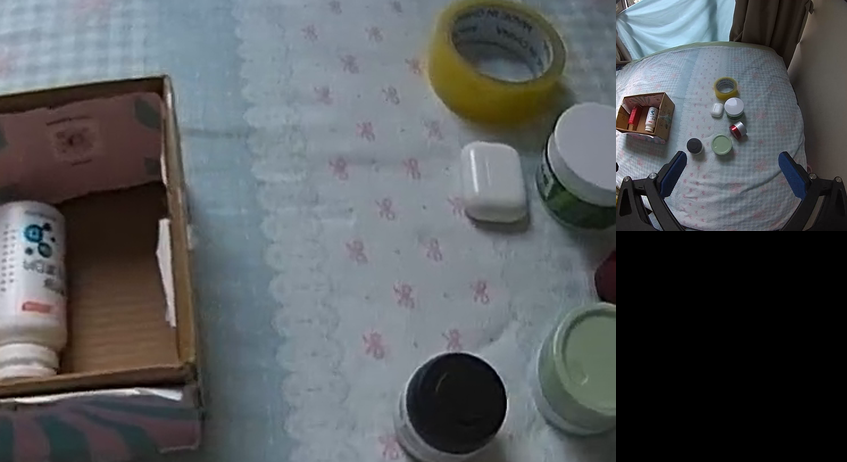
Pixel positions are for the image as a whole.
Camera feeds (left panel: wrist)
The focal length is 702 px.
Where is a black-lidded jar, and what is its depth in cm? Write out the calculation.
Position in the image: (453, 406)
Opposite edges: (406, 453), (492, 367)
Size in pixels = sqrt((492 - 406)**2 + (453 - 367)**2) = 122 px
True size ~ 6.4 cm
Depth = focal length * true size / size in pixels = 702 * 6.4 / 122 = 36.8 cm
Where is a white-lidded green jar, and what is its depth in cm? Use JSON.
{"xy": [595, 167], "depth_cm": 39.8}
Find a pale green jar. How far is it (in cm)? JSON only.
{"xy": [595, 366], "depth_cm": 36.5}
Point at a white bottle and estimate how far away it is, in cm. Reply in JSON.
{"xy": [22, 289], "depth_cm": 36.5}
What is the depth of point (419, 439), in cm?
35.3
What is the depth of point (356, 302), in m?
0.418
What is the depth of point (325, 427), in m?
0.388
